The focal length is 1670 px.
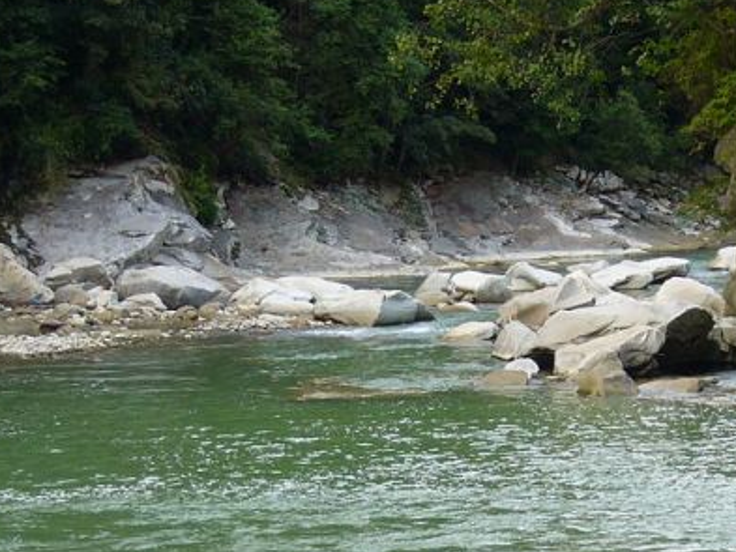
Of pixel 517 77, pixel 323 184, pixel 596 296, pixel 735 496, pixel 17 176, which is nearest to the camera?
pixel 517 77

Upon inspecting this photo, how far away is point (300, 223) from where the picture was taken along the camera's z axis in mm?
51212

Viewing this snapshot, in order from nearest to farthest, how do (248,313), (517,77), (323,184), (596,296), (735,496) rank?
(517,77)
(735,496)
(596,296)
(248,313)
(323,184)

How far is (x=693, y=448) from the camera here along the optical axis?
17997mm

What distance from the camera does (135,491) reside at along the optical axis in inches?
664

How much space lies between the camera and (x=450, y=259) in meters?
53.3

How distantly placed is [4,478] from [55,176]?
29173 mm

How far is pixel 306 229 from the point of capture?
50936 millimetres

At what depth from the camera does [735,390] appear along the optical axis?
22.1 m

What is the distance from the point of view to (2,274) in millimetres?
39745

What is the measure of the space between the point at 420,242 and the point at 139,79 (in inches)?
441

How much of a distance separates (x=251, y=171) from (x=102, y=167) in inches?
250

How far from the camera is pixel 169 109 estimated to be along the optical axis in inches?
1954

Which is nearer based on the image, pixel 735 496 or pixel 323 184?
pixel 735 496

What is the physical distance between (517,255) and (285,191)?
8228mm

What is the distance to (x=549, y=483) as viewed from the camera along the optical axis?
1630cm

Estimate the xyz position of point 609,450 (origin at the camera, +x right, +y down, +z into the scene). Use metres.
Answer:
(2.63, 1.90, 18.05)

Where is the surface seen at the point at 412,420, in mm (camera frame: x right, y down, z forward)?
(550, 1772, 20566)

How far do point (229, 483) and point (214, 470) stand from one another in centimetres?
82

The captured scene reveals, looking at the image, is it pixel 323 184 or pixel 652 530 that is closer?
pixel 652 530

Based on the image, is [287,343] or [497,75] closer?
[497,75]

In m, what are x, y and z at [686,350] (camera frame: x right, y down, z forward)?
(4.56, 1.07, 23.76)

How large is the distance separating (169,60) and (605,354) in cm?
2936
